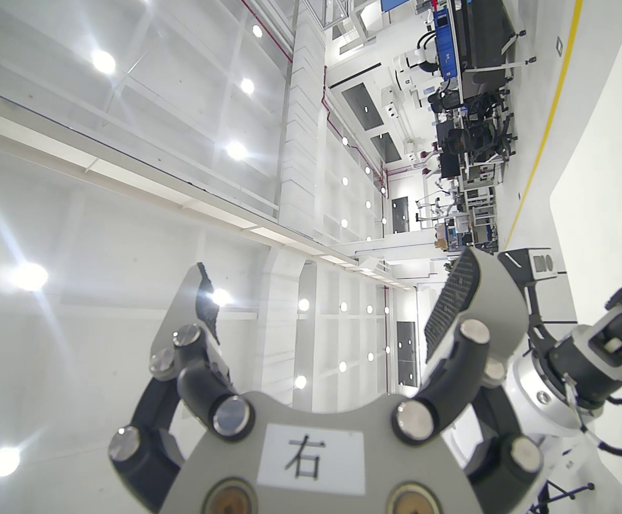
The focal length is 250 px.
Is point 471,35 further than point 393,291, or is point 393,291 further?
point 393,291

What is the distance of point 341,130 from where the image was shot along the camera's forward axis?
7.12 m

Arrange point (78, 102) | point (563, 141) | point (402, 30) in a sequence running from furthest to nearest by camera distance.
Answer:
point (402, 30), point (78, 102), point (563, 141)

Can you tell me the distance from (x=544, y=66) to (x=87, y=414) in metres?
6.70

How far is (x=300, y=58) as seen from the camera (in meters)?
5.68

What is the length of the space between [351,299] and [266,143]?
4.35 meters

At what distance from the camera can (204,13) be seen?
416.2 cm

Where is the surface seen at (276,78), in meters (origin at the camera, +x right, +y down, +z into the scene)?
(-0.805, -4.233, 5.580)

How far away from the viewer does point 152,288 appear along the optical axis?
3.81 metres

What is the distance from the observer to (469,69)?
8.531 feet

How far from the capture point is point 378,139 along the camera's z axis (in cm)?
801.8

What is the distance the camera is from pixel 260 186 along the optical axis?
517.3 centimetres

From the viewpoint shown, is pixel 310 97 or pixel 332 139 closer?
pixel 310 97

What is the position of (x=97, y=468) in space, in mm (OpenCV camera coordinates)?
(-3016, 2999, 3206)

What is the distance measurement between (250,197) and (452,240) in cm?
509.6

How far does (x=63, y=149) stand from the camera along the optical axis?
2194mm

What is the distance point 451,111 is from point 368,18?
176.32 inches

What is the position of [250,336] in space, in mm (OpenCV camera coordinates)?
(-1144, 1521, 4847)

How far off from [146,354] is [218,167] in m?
3.35

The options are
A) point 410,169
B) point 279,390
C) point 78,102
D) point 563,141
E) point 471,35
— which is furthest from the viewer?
point 410,169

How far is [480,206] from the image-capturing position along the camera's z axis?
5.81m

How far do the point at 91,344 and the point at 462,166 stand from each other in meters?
6.89

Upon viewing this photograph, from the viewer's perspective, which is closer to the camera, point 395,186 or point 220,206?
point 220,206
